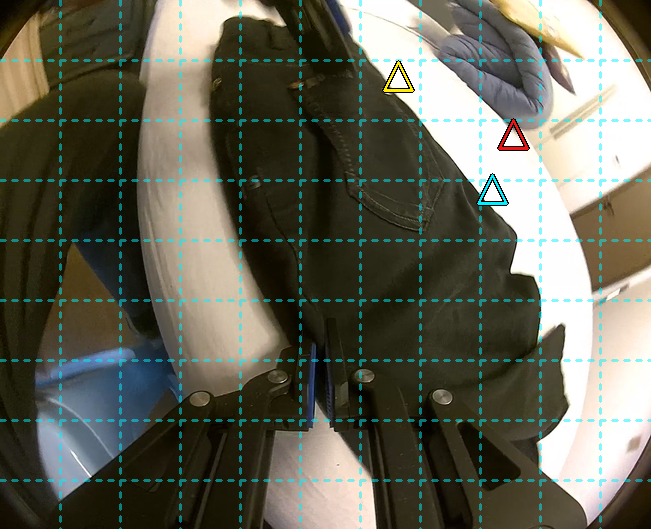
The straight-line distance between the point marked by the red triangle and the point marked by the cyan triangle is 63.6 cm.
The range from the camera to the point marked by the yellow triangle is 32.3 cm.
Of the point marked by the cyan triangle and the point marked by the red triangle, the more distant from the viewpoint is the point marked by the red triangle.
